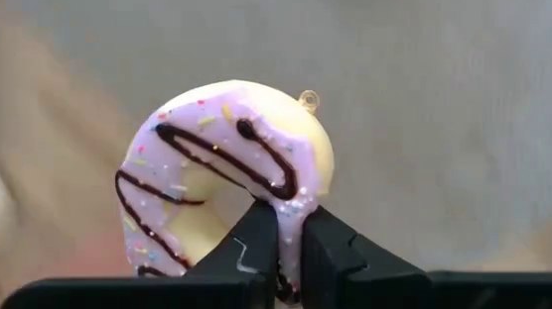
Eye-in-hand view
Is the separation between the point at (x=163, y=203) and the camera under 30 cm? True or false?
True.
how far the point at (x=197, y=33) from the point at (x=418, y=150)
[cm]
12.3 cm.
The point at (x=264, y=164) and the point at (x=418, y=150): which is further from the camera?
The point at (x=418, y=150).
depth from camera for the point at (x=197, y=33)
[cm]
15.3 cm.
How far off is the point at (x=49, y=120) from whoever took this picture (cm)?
16.7 cm.
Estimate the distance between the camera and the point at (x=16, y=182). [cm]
17.6 cm.
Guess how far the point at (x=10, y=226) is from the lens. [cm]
17.7 cm.
